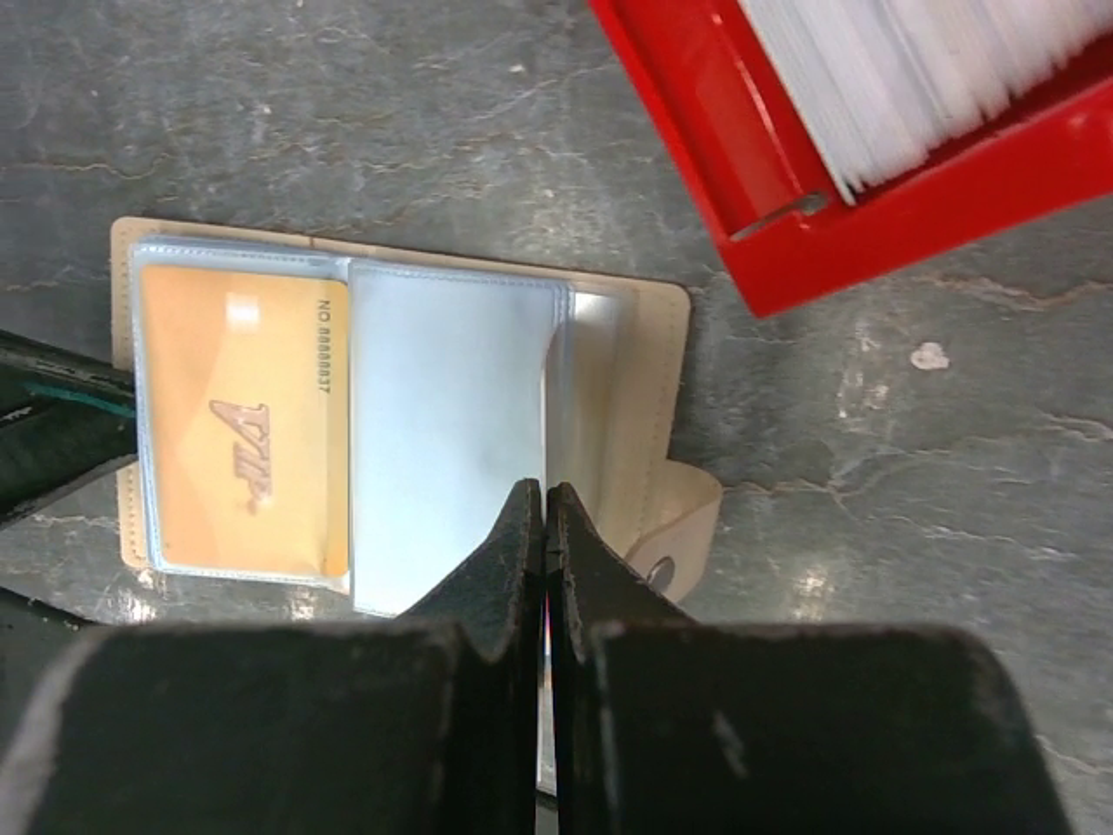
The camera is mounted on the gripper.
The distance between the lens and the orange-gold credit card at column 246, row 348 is 17.7 cm.
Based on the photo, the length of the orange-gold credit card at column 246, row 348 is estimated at 8.4 cm.
